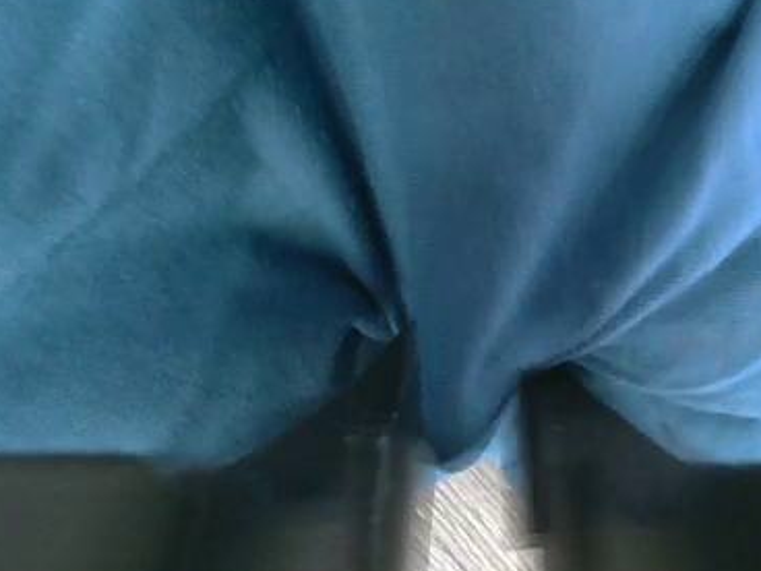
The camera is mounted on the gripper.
By how much, and which way, is the cloth @ (251, 61) off to the side of the gripper?
A. 3.7 centimeters to the left B. 3.7 centimeters to the right
Answer:
A. 3.7 centimeters to the left
fingertips to the cloth @ (251, 61), forward component along the gripper's pointing direction only?
A. 2.7 centimeters B. 1.7 centimeters C. 7.1 centimeters D. 4.4 centimeters
Answer:
A. 2.7 centimeters
